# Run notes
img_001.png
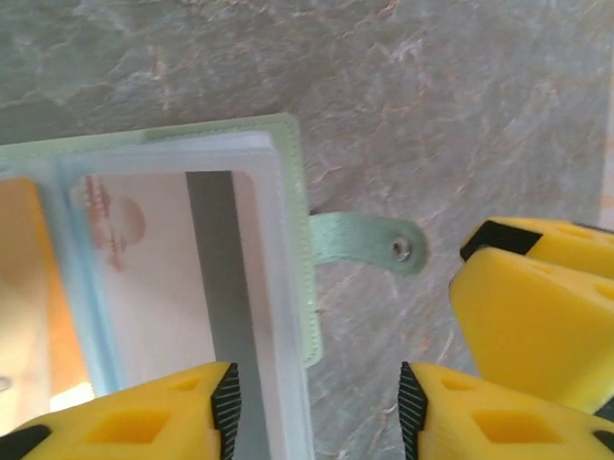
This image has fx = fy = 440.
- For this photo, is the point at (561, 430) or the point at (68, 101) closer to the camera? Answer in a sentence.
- The closer one is the point at (561, 430).
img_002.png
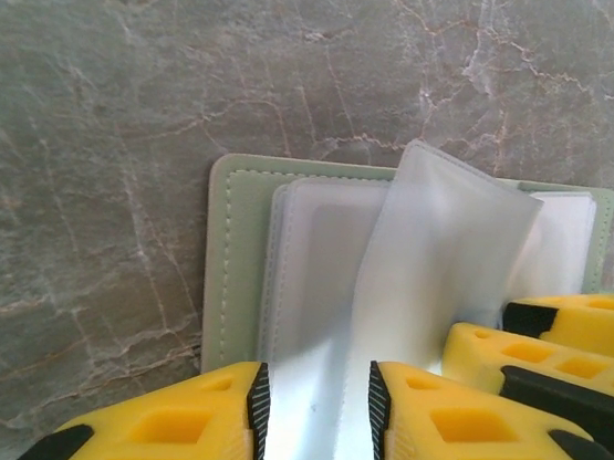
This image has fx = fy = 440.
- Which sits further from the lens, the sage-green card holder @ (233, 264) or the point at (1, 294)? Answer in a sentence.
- The sage-green card holder @ (233, 264) is further.
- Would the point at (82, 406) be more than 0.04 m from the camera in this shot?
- Yes.
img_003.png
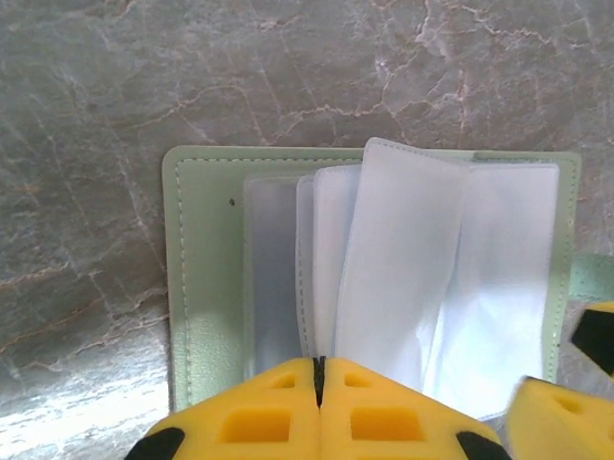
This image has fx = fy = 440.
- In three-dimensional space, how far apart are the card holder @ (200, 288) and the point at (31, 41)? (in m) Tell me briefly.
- Somewhere around 0.067 m.
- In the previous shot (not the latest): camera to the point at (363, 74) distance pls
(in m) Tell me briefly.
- 0.104 m or so.
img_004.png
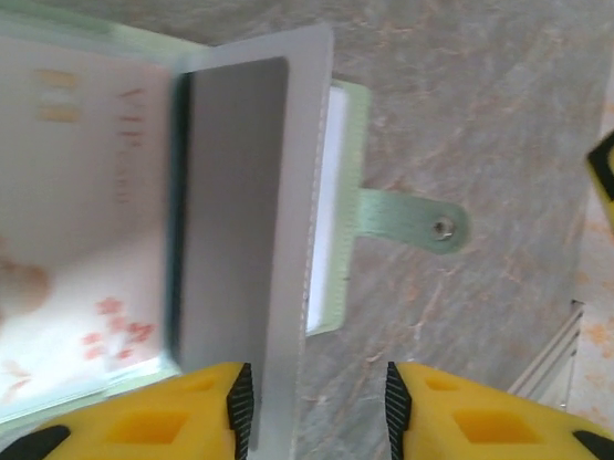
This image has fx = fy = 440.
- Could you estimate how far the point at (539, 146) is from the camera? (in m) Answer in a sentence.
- That's 0.334 m.
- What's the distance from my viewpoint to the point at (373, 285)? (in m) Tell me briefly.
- 0.218 m.
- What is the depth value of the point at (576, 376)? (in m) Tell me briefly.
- 0.585 m or so.
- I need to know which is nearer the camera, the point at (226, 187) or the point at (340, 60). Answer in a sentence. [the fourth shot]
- The point at (226, 187) is closer.
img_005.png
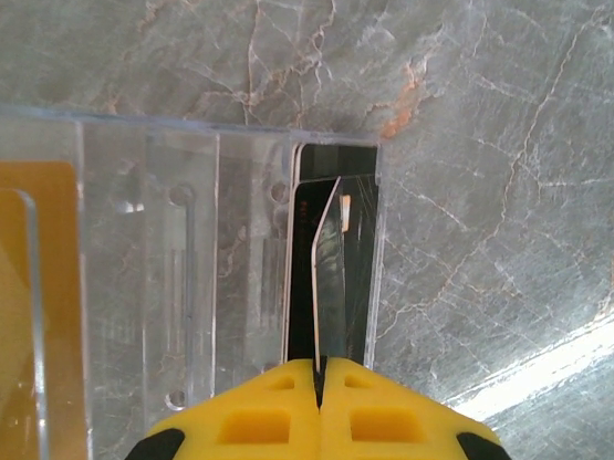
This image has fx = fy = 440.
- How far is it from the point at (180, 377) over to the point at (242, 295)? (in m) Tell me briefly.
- Around 0.045 m.
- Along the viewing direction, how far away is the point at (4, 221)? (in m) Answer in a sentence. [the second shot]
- That's 0.075 m.
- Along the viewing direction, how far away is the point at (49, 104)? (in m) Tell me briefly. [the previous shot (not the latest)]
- 0.101 m from the camera.
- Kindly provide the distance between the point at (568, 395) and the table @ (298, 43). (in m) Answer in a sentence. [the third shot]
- I get 0.108 m.
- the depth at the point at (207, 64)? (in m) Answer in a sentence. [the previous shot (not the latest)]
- Its depth is about 0.113 m.
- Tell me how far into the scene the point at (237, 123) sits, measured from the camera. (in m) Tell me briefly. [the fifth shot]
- Maybe 0.159 m.
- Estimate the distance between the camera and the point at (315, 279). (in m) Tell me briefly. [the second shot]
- About 0.106 m.
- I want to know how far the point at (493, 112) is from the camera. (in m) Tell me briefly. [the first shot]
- Looks like 0.276 m.
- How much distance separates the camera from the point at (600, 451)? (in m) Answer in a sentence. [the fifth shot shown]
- The camera is 0.170 m from the point at (600, 451).
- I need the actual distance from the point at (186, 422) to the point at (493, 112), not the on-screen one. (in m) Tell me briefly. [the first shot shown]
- approx 0.273 m
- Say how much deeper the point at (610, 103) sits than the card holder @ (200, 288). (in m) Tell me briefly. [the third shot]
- by 0.066 m
